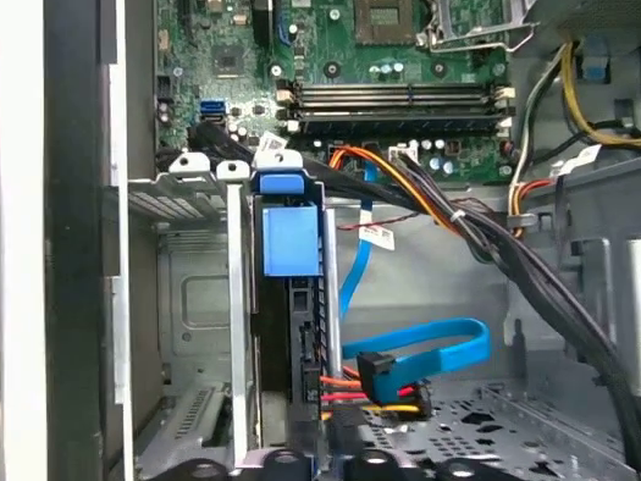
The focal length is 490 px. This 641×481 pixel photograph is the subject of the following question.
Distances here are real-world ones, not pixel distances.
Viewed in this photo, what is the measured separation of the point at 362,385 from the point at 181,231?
7.58 inches

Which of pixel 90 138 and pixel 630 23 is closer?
pixel 90 138

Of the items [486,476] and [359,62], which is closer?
[486,476]

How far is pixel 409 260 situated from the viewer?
0.352m

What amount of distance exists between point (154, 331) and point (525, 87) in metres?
0.311

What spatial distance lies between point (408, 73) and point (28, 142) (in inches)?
9.98

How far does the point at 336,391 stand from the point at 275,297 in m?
0.044

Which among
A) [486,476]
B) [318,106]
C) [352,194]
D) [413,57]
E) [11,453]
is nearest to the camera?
[486,476]

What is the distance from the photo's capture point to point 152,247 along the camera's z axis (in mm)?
309

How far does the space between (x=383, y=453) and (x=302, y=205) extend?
3.97 inches

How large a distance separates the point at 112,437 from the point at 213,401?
0.405 feet

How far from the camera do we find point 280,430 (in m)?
0.184

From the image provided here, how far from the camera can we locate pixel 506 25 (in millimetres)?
329

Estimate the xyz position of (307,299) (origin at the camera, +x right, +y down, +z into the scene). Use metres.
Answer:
(-0.005, 0.023, 0.188)

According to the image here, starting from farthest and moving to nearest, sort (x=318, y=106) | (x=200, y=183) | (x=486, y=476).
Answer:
(x=318, y=106) > (x=200, y=183) > (x=486, y=476)

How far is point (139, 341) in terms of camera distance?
0.864ft

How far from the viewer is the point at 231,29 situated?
12.91 inches

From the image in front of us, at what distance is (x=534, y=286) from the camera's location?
23.7cm

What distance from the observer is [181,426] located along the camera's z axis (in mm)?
235

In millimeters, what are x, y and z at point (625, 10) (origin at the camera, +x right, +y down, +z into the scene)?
(186, -140, 303)

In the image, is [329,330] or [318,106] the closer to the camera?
[329,330]

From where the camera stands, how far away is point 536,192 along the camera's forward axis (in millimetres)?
310

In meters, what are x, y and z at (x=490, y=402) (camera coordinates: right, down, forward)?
(0.112, 0.107, 0.325)
